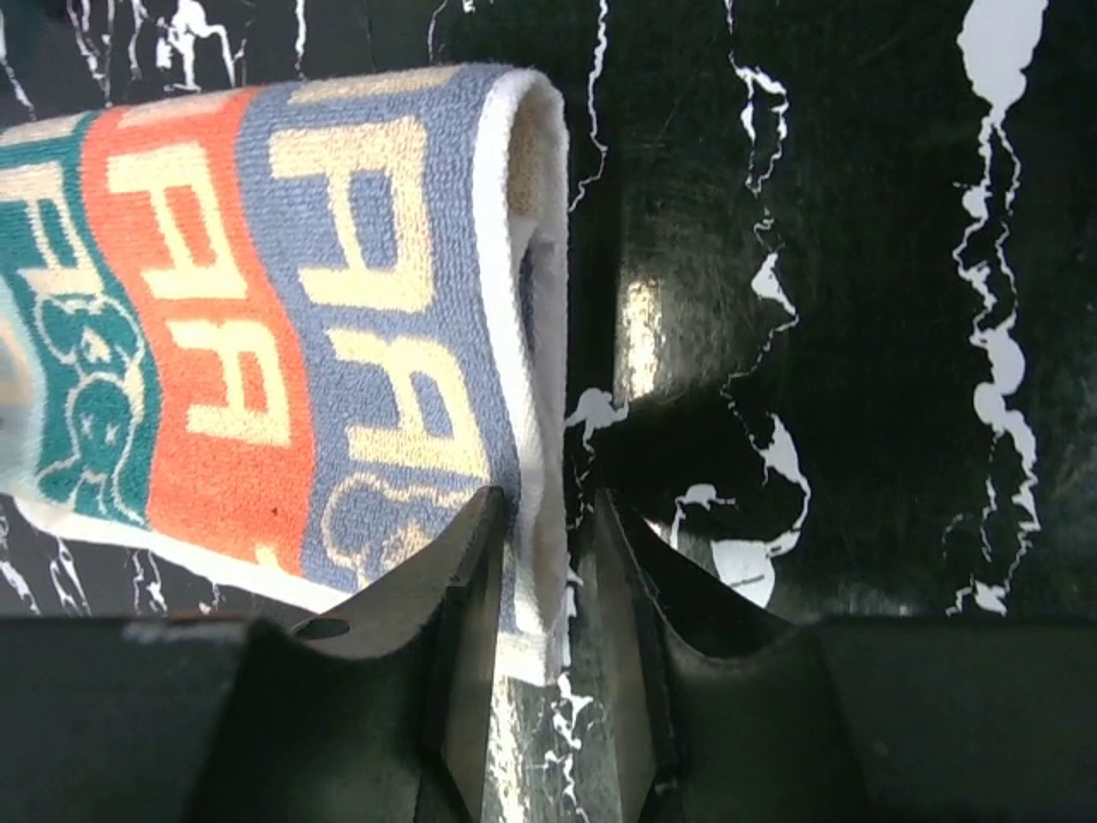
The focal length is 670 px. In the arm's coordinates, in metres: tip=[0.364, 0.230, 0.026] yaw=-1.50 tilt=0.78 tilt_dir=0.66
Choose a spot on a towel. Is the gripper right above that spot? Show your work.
Towel: pixel (283, 299)
Going straight down, the gripper lands at: (547, 506)
Error right in the image ≈ -0.061 m
Error up in the image ≈ 0.044 m
Image right, in the arm's axes = (cos(yaw), sin(yaw)) = (cos(-1.50), sin(-1.50)) = (0.071, -0.997)
Image up, in the arm's axes = (-sin(yaw), cos(yaw)) = (0.997, 0.071)
Move = error right × image right + error up × image up = -0.061 × (0.071, -0.997) + 0.044 × (0.997, 0.071) = (0.040, 0.064) m
Goal = tip + move = (0.364, 0.230) + (0.040, 0.064) = (0.404, 0.294) m
Length of the move = √(0.040² + 0.064²) = 0.075 m
Lined up (within 0.02 m)? 0.075 ≥ 0.02, so no
